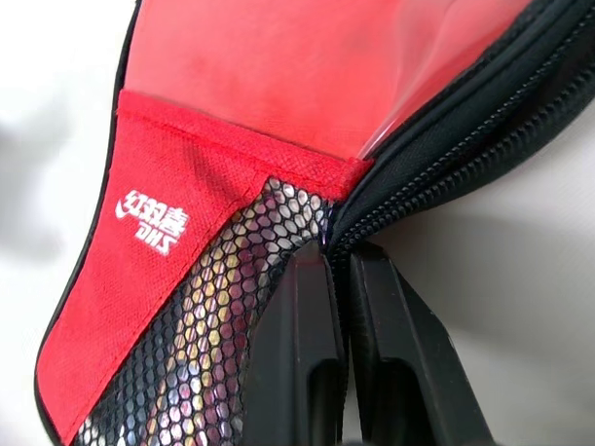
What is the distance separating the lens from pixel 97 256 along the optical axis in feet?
0.45

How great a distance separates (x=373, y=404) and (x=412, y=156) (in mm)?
48

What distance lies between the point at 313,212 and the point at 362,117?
0.085ft

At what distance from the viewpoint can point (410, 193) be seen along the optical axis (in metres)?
0.08

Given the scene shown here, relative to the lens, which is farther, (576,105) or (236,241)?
(236,241)

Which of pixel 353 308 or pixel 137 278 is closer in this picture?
pixel 353 308

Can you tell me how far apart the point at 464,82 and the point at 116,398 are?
12.9cm

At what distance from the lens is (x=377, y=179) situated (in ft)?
0.27

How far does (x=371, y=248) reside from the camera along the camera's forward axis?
8.0cm

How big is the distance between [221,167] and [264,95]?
0.02m

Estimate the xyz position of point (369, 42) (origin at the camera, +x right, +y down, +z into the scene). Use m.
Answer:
(0.018, -0.045, 0.094)

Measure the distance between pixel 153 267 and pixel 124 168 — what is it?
0.04 meters

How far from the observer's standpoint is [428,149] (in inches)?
3.06

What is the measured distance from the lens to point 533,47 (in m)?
0.07

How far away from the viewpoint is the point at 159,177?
0.13 metres

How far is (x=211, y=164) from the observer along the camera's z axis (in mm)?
114

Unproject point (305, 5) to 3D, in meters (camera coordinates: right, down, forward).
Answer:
(0.002, -0.061, 0.106)

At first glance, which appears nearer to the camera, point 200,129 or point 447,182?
point 447,182

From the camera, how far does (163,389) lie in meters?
0.11

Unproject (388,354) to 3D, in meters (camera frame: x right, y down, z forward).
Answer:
(0.014, 0.021, 0.061)

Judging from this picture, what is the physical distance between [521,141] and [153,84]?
12.0 cm
